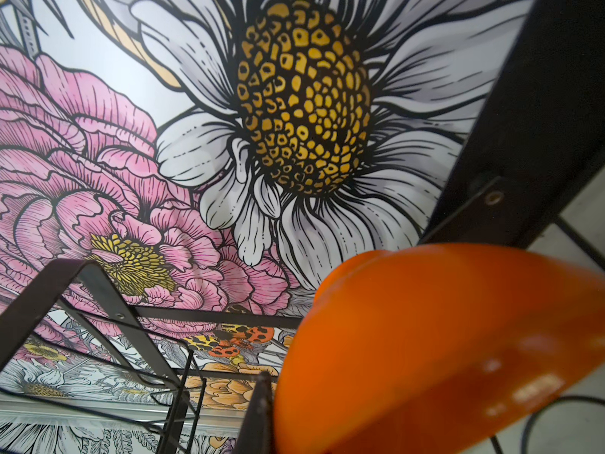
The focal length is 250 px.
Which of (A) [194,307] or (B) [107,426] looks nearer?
(A) [194,307]

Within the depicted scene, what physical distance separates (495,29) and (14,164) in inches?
12.24

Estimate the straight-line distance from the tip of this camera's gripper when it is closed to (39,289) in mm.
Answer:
113

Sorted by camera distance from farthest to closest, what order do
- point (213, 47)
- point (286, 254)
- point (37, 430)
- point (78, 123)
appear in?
1. point (37, 430)
2. point (286, 254)
3. point (78, 123)
4. point (213, 47)

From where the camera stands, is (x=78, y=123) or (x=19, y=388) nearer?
(x=78, y=123)

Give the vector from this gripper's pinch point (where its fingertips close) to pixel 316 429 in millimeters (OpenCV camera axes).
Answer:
(13, -15, -38)

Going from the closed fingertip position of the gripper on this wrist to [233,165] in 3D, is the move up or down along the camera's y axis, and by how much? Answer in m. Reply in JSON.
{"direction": "up", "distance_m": 0.095}

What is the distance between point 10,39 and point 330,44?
171 millimetres

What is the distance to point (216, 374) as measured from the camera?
42.0cm

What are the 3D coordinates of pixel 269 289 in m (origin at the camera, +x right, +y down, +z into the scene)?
(-0.036, 0.063, 0.266)

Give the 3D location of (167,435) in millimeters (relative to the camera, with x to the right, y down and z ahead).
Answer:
(-121, 175, 209)

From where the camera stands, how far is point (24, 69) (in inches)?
5.38

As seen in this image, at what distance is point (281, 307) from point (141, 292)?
16.3cm

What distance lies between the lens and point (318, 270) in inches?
9.70

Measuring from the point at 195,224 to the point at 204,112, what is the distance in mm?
90

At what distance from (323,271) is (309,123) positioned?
13.3 centimetres

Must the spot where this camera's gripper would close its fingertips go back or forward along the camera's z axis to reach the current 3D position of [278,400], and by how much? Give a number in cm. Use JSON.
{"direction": "back", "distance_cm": 2.3}

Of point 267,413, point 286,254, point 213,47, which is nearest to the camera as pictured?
point 267,413

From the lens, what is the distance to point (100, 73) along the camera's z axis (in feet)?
0.46

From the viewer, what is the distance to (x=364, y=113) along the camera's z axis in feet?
0.51

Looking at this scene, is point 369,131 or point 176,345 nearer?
point 369,131

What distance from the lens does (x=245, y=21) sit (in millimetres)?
128

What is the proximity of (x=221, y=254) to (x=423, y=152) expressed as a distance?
179mm

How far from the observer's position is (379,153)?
0.566 feet

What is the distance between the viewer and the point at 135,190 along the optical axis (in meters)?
0.19

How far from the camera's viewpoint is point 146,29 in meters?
0.13

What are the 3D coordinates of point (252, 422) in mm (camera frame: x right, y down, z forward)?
(-14, 50, 66)
